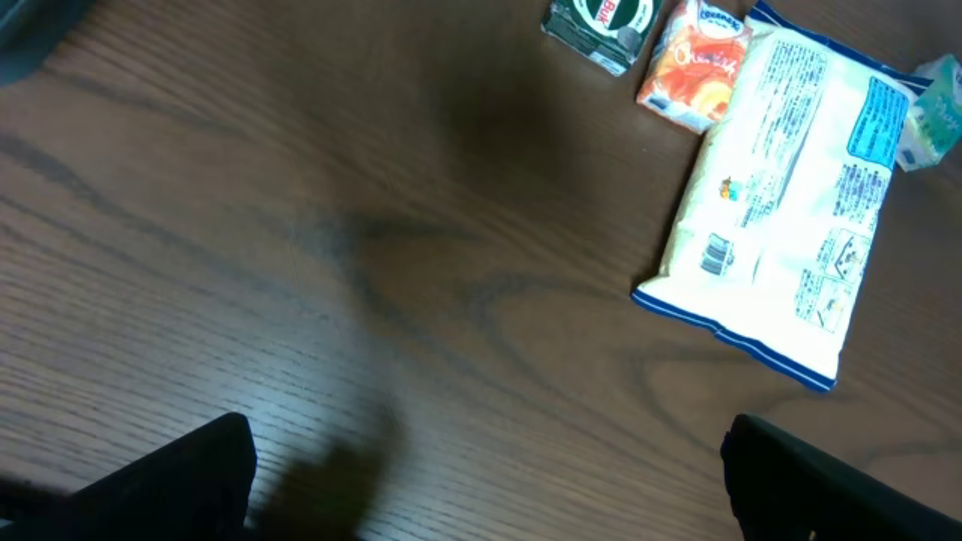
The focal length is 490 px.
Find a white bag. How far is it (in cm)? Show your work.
Location: (789, 196)
Edge pixels: (732, 342), (851, 58)
Apparent span = sqrt((851 - 732)^2 + (342 - 58)^2) = 308 px
Physical span ≈ 20.0 cm
Depth = focal length * physical span / apparent span = 490 * 20.0 / 308 = 31.8 cm
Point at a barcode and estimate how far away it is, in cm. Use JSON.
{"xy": [719, 251], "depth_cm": 29.5}
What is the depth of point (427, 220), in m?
0.283
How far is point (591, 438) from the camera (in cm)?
30.1
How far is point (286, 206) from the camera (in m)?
0.265
